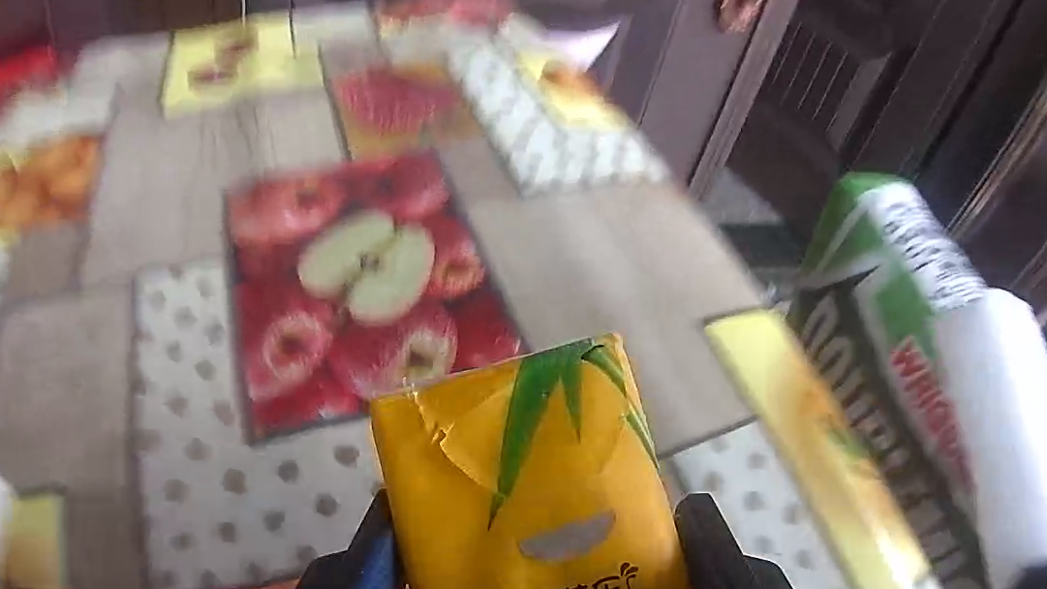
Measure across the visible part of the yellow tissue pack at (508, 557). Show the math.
Actual size: about 4.8 cm
Edge pixels: (409, 585), (671, 514)
Size in the image = sqrt((671 - 409)^2 + (585 - 514)^2) = 271 px
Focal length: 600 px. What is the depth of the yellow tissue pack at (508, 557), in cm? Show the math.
Depth = focal length * actual size / size in the image = 600 * 4.8 / 271 = 10.6 cm
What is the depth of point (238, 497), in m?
0.198
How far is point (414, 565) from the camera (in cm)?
9.9
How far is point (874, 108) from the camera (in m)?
1.343
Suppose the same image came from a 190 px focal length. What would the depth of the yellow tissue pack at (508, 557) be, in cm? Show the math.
Depth = focal length * actual size / size in the image = 190 * 4.8 / 271 = 3.4 cm
